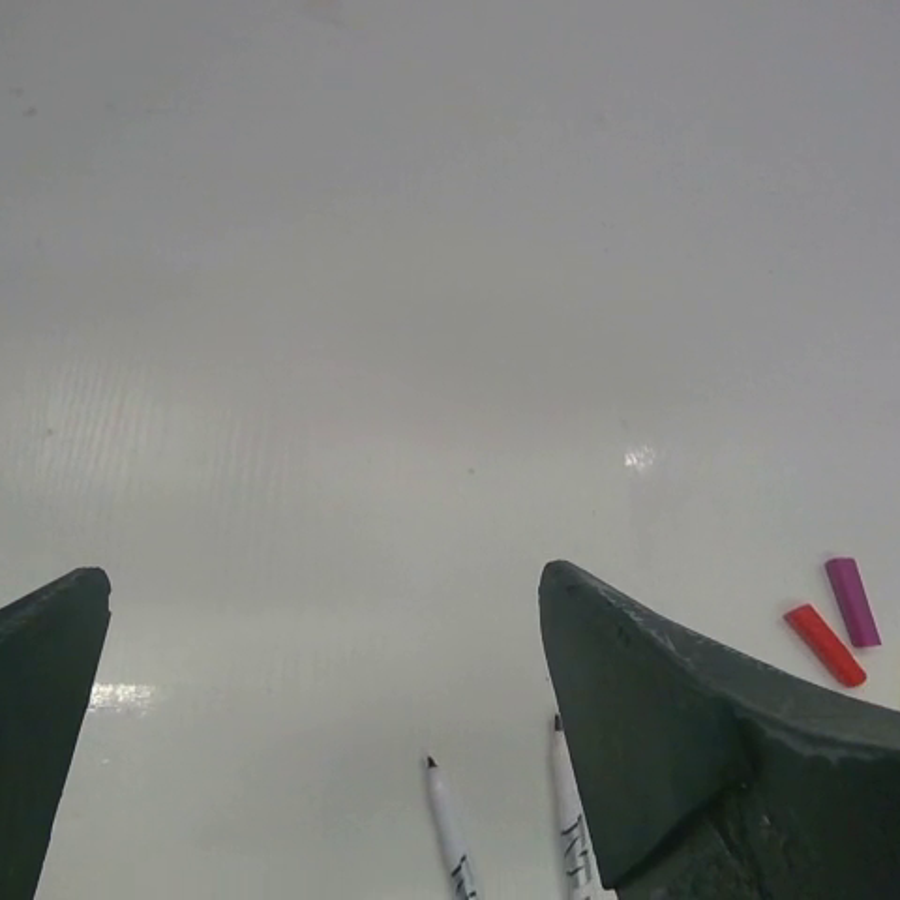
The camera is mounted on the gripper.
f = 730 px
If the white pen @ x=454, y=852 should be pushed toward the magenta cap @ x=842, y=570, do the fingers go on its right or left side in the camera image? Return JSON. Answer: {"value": "left"}
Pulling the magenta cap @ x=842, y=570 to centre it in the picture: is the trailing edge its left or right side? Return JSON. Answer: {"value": "right"}
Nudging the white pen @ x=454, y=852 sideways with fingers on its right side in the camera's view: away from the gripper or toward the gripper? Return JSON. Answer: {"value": "toward the gripper"}
